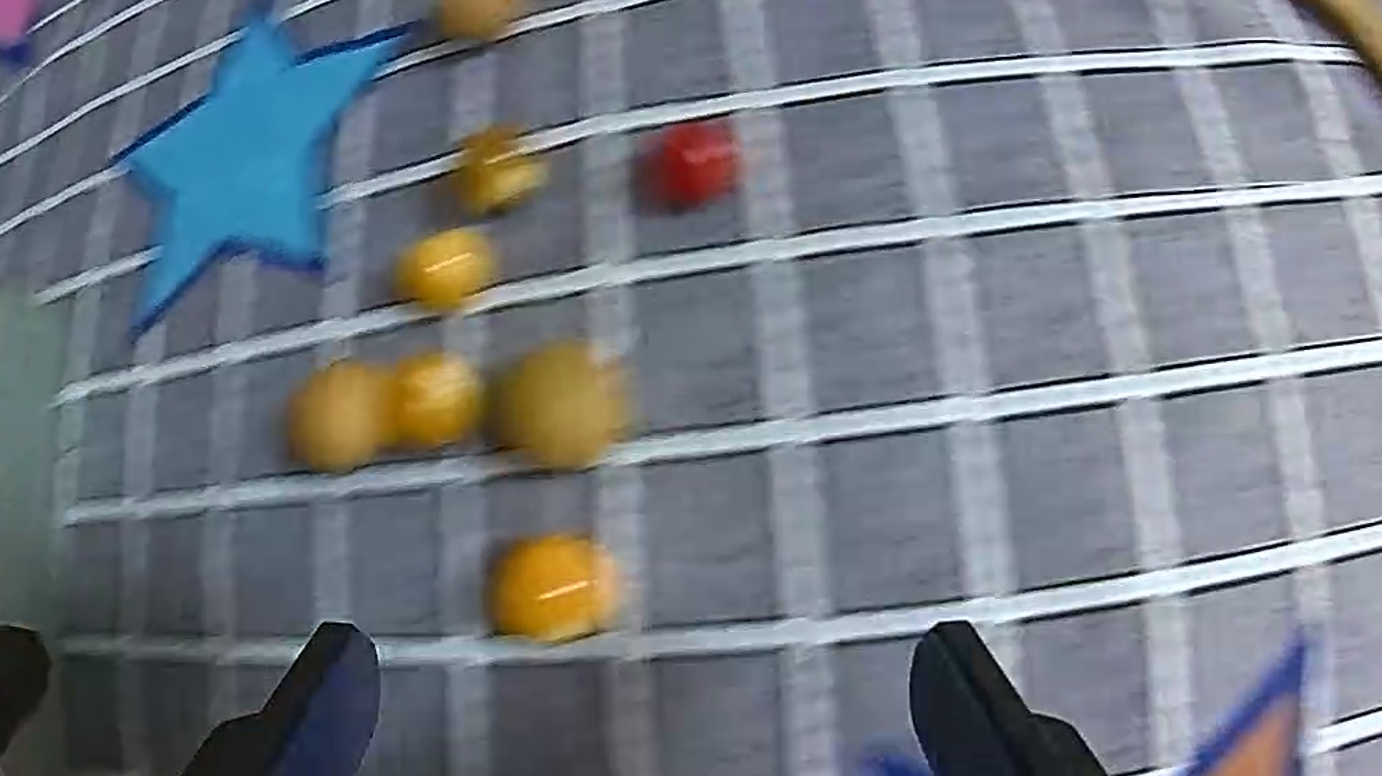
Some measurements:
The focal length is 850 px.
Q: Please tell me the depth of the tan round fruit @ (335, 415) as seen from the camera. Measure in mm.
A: Approx. 188 millimetres
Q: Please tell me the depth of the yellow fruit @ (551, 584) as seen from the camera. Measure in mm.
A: Approx. 169 millimetres
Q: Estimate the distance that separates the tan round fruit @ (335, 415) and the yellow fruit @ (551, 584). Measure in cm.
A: Approx. 6.5 centimetres
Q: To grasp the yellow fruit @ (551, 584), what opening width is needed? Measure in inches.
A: Approx. 1.0 inches
